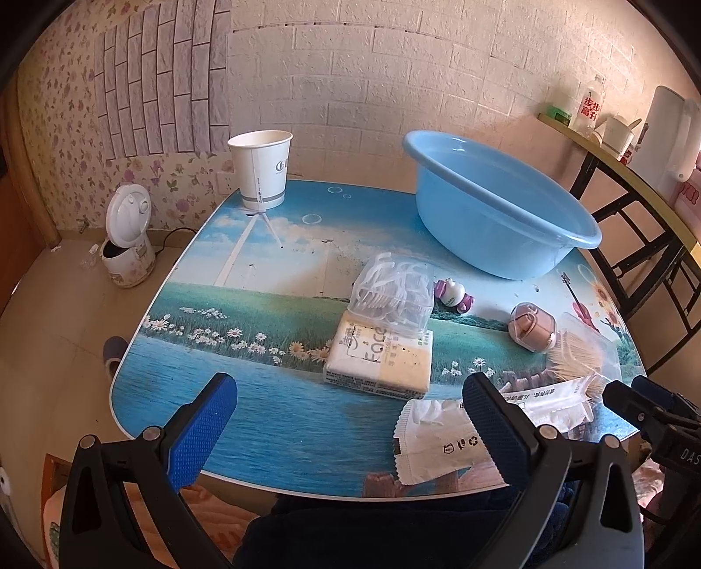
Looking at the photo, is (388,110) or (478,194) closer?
(478,194)

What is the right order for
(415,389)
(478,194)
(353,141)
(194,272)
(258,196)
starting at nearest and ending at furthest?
1. (415,389)
2. (478,194)
3. (194,272)
4. (258,196)
5. (353,141)

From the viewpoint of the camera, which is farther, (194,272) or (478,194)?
(194,272)

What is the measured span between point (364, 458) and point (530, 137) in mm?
877

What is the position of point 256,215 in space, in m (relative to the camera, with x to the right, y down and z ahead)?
(-0.108, -0.094, 0.289)

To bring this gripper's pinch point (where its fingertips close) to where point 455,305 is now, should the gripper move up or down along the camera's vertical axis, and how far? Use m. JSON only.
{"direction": "up", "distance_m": 0.028}

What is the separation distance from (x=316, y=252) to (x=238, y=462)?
19.2 cm

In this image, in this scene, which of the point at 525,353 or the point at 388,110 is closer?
the point at 525,353

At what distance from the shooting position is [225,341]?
17.9 centimetres

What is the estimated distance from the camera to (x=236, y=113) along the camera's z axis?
0.61 metres

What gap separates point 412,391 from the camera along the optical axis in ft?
0.49

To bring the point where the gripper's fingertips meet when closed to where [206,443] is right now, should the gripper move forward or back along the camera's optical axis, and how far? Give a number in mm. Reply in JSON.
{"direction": "back", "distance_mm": 58}

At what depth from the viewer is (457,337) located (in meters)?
0.20

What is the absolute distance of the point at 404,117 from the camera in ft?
1.97

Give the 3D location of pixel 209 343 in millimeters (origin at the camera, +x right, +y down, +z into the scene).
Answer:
(-103, 34, 176)

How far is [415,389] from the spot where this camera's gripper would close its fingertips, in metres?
0.05

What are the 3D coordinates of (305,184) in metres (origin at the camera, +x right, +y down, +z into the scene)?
(-0.062, -0.158, 0.352)

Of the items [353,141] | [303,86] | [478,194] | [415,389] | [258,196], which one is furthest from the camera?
[353,141]

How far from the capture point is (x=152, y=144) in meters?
0.66

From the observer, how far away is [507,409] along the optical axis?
2.94 inches

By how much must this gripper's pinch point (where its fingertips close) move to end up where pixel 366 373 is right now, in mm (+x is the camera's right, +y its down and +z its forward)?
(10, 10, 21)

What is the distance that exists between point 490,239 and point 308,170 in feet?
2.24

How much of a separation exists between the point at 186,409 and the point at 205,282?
16.7cm

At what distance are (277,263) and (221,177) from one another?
76.1 cm

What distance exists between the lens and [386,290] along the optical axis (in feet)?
0.57

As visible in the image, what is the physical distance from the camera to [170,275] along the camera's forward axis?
21.5cm

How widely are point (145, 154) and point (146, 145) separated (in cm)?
3.9
